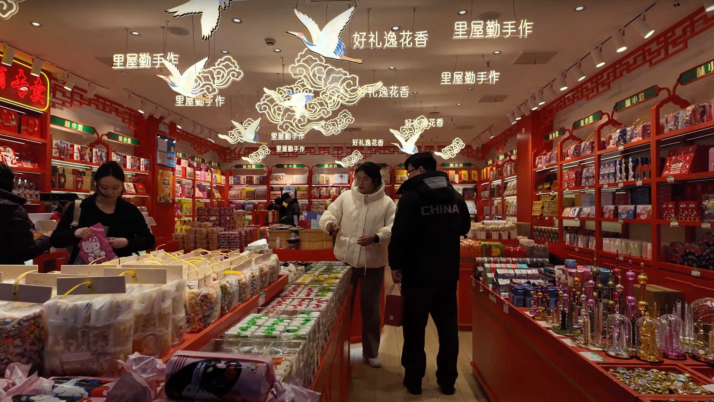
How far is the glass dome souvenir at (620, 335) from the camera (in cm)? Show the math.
Endpoints: (618, 313), (618, 357)
Real span ~ 19.2 cm
Span in the image = 357 - 313 = 44 px
Focal length ~ 400 px
Distance from the camera = focal length * real span / span in the image = 400 * 19.2 / 44 = 174.5 cm
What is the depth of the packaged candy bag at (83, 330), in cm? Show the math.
Endpoints: (47, 334), (133, 334)
Real span ~ 24.1 cm
Span in the image = 133 - 47 = 86 px
Distance from the camera = focal length * real span / span in the image = 400 * 24.1 / 86 = 112.1 cm
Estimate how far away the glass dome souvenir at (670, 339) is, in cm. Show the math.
Endpoints: (670, 314), (673, 359)
Real span ~ 19.4 cm
Span in the image = sqrt((673 - 670)**2 + (359 - 314)**2) = 45 px
Distance from the camera = focal length * real span / span in the image = 400 * 19.4 / 45 = 172.4 cm
